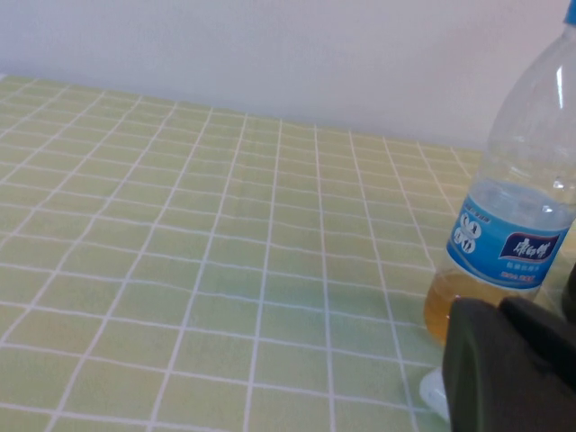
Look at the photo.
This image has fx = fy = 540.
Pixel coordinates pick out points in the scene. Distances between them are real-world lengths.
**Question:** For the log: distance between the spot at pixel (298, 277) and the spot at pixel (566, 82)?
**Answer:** The actual distance between the spot at pixel (298, 277) and the spot at pixel (566, 82) is close to 8.6 inches.

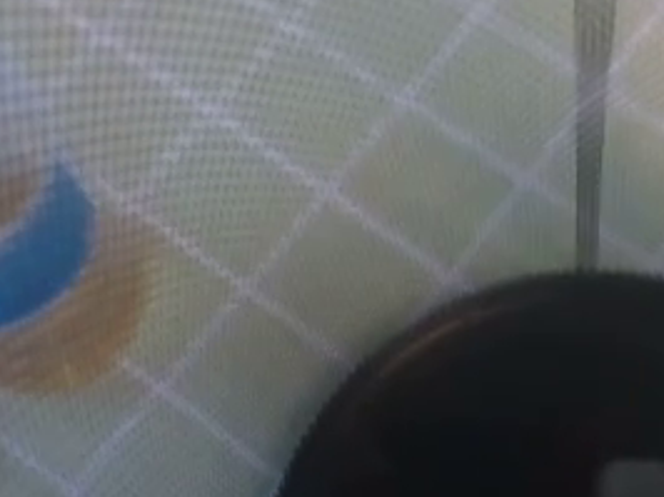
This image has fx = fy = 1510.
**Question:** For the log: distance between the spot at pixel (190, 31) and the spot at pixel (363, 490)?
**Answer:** The actual distance between the spot at pixel (190, 31) and the spot at pixel (363, 490) is close to 6.9 inches.

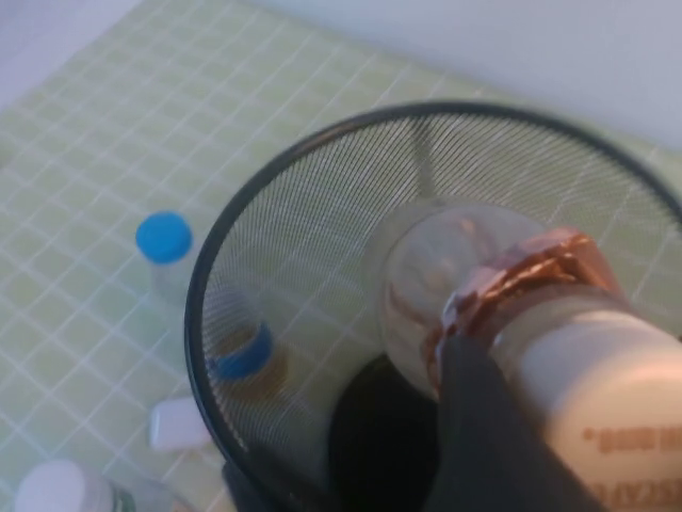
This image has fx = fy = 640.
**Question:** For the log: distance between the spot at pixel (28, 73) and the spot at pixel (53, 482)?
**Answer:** The actual distance between the spot at pixel (28, 73) and the spot at pixel (53, 482) is close to 24.2 inches.

